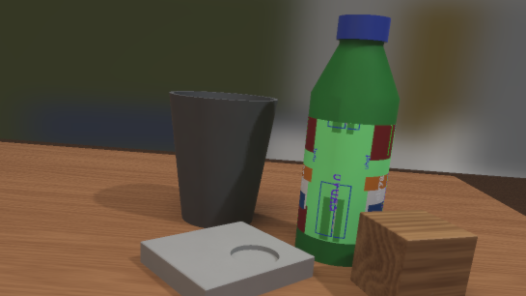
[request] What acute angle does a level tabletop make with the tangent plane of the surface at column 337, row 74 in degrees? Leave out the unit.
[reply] 65
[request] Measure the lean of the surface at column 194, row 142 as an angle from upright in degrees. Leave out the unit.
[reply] 7
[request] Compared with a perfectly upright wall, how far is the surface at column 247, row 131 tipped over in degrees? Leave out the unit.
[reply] 7
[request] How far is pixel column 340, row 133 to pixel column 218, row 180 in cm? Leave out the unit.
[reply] 9
